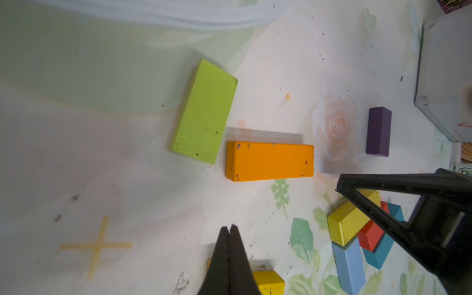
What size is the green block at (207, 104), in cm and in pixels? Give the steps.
Real size ≈ 6.1 cm
Opposite edges: (191, 157), (219, 68)
Size in the image = sqrt((219 - 191)^2 + (157 - 68)^2) = 93 px
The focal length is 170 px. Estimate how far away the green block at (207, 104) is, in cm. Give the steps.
Distance from the camera = focal length * real size / size in the image = 170 * 6.1 / 93 = 11.2 cm
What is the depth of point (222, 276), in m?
0.062
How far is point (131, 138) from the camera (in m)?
0.102
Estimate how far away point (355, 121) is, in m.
0.216
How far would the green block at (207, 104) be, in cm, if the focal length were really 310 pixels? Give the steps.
Distance from the camera = focal length * real size / size in the image = 310 * 6.1 / 93 = 20.3 cm
